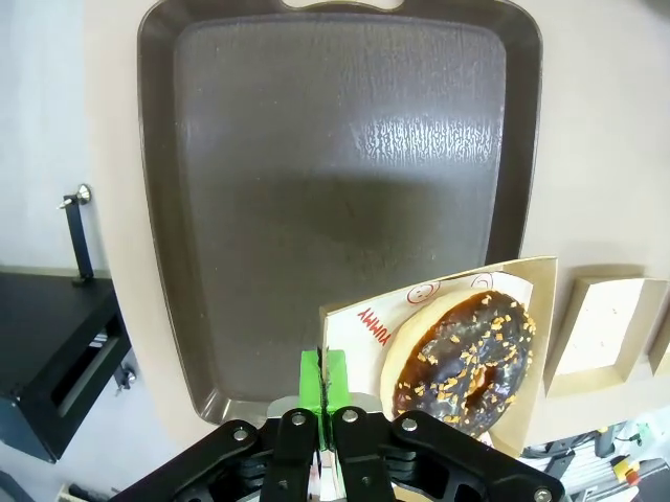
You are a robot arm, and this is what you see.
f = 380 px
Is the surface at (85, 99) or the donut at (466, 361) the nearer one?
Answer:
the donut at (466, 361)
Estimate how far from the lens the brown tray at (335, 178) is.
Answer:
0.278 meters
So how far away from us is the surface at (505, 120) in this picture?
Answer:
0.258 meters
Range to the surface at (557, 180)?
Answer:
0.281 meters
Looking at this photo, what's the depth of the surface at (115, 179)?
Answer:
0.281 meters
